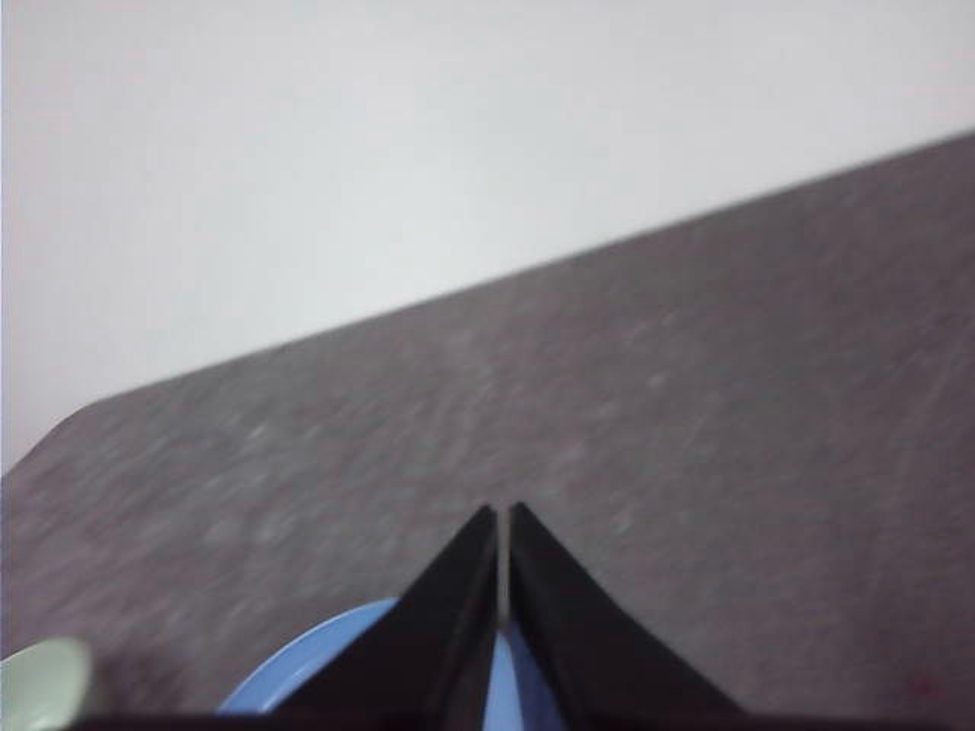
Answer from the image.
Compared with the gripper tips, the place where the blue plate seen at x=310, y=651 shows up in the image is lower.
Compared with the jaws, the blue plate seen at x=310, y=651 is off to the left.
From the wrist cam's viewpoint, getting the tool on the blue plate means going down.
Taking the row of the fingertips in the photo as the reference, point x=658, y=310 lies above it.
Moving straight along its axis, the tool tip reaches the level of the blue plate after 203 mm.
